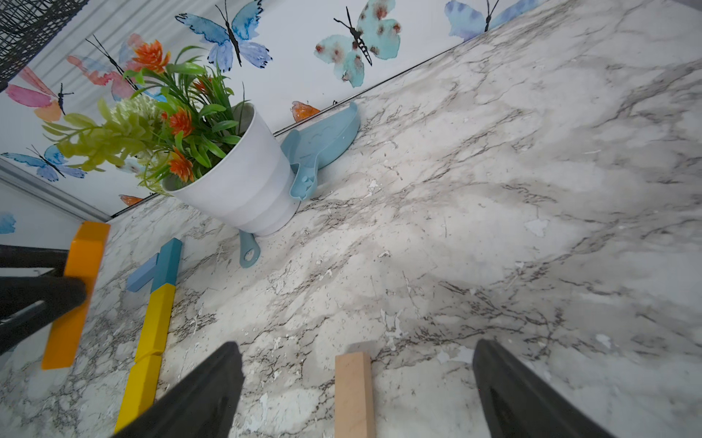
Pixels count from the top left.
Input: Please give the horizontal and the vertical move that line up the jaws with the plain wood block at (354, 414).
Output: Right by 1 millimeter, down by 100 millimeters.
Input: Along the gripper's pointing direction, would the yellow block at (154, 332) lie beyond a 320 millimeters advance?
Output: No.
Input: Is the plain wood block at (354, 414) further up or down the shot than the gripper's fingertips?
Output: In the shot, the plain wood block at (354, 414) appears further down.
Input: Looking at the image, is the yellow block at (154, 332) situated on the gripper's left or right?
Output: Left.
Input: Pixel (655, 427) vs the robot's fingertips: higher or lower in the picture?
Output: In the picture, pixel (655, 427) appears lower than the robot's fingertips.
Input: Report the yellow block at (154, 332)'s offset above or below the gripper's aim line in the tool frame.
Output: Move 165 millimeters down.
